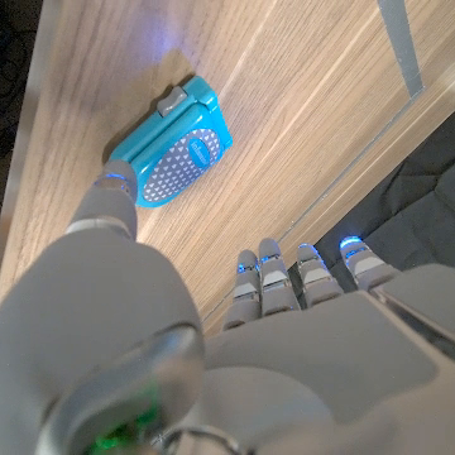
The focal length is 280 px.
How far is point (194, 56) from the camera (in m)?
0.168
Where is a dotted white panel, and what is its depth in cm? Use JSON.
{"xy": [172, 172], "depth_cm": 18.0}
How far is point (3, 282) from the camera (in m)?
0.219
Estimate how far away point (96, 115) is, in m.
0.161
